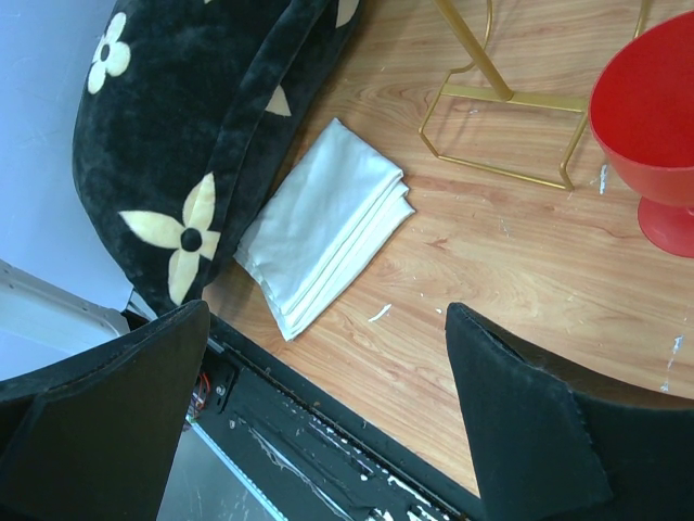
Is the spot at pixel <372, 212> at less than 20 centimetres from the camera? Answer in JSON. Answer: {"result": false}
Is the spot at pixel <673, 79> at less than 40 centimetres from the camera? Answer in JSON. Answer: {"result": true}
Is the spot at pixel <585, 134> at less than 20 centimetres from the camera? Answer in JSON. Answer: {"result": false}
